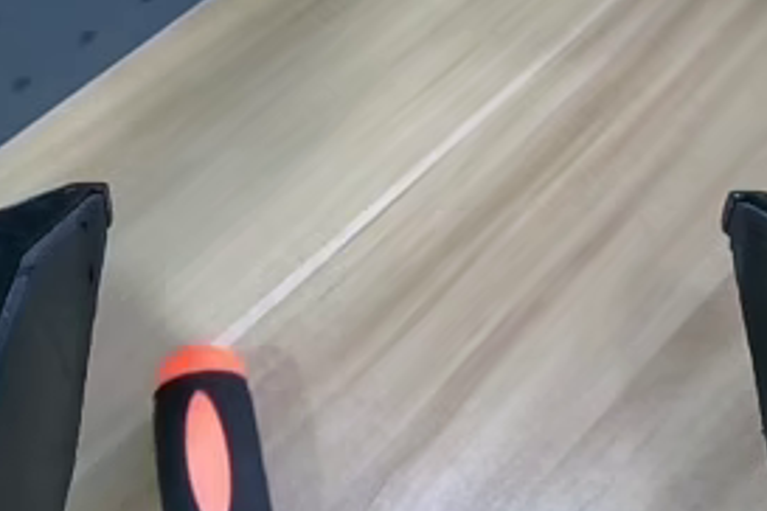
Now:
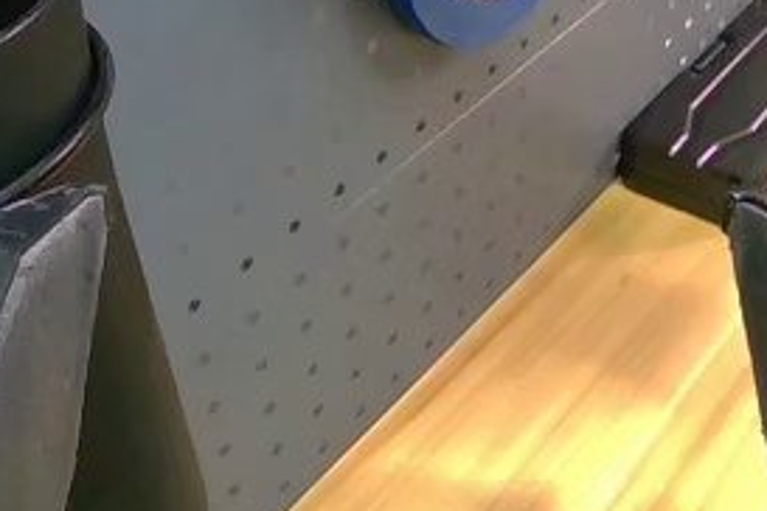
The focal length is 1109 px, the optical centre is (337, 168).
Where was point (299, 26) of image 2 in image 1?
out of view
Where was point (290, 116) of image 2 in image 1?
out of view
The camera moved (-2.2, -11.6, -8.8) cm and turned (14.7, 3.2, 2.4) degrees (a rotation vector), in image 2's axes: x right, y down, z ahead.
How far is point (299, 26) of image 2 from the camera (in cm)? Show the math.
Match in image 1: out of view, so can't triangulate
Estimated depth ≈ 35.8 cm
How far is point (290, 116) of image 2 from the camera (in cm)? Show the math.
Match in image 1: out of view, so can't triangulate
Estimated depth ≈ 37.0 cm
